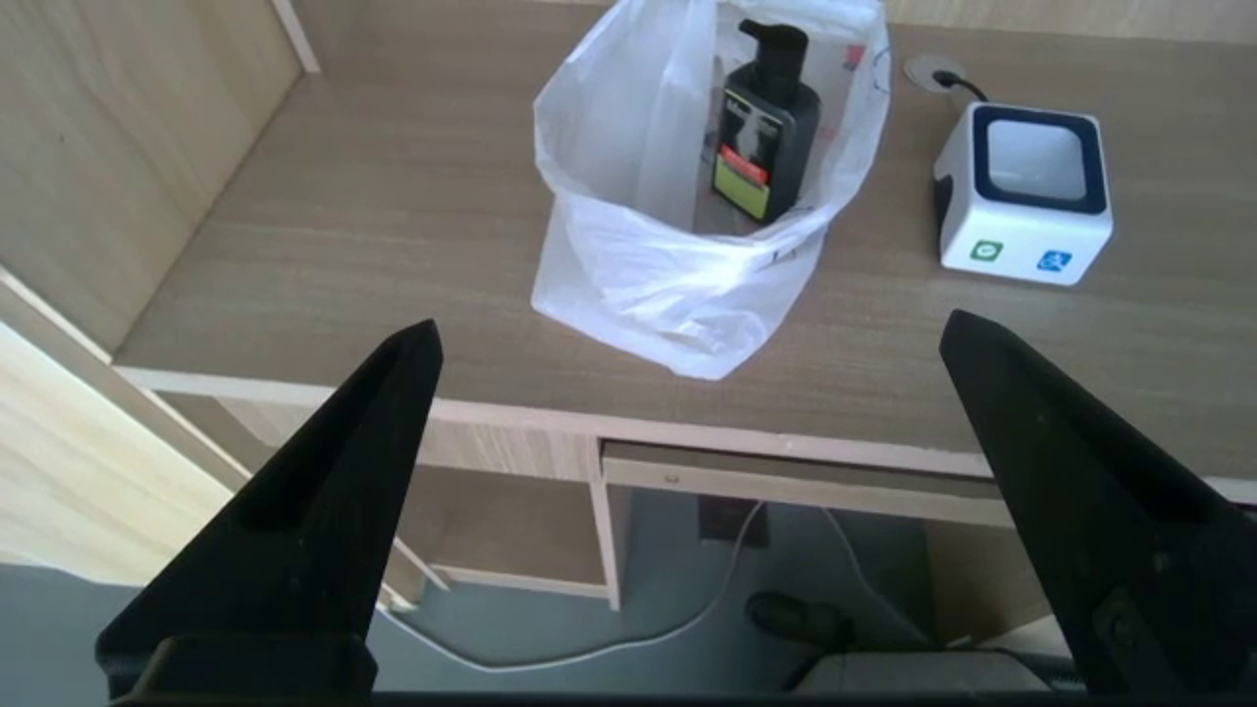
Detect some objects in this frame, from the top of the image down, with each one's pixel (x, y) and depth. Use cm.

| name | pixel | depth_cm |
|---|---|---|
| black pump bottle | [768, 122] | 41.0 |
| white plastic bag | [639, 258] | 35.0 |
| black shoe | [827, 629] | 95.7 |

